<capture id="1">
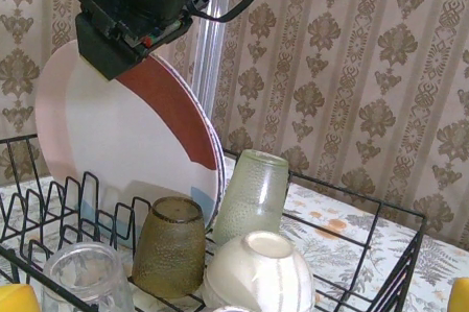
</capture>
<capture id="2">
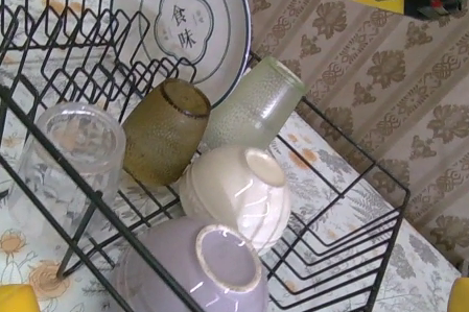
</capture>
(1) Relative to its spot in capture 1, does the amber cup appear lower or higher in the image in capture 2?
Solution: higher
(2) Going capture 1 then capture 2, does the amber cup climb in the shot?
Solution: yes
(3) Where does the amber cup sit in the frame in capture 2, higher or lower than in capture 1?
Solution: higher
